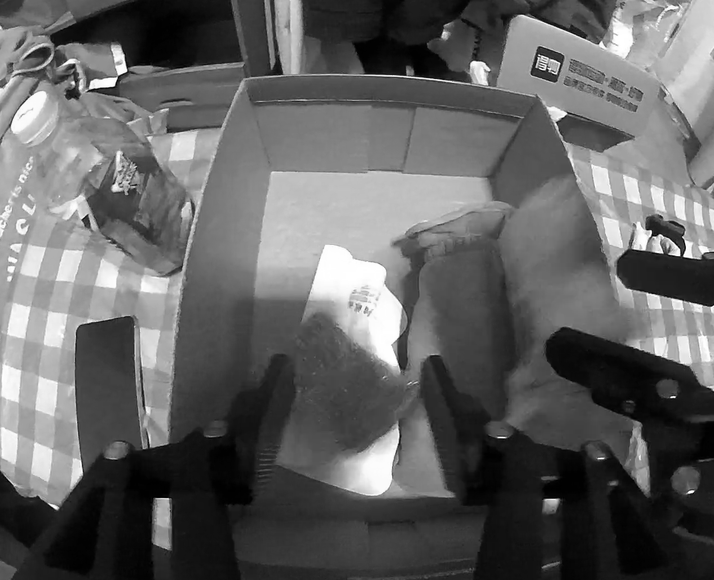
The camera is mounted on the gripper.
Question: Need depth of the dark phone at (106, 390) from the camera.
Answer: It's about 23.2 cm away.

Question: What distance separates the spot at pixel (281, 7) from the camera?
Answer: Maybe 42.6 cm.

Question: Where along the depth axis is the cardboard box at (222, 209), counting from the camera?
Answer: About 19.7 cm from the camera.

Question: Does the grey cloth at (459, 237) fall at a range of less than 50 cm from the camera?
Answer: Yes

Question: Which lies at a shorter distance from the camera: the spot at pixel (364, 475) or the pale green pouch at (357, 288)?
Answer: That's the spot at pixel (364, 475).

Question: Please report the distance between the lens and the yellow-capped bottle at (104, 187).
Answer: About 15.4 cm from the camera.

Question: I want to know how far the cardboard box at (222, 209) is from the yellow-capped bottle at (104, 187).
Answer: ~7.7 cm

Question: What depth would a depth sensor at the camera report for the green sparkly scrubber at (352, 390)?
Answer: It's roughly 22.9 cm from the lens.

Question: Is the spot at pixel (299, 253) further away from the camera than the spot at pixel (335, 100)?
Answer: Yes

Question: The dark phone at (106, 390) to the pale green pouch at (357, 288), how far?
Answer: Close to 23.5 cm.

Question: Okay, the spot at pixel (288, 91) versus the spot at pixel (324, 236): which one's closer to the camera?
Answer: I'd say the spot at pixel (288, 91).

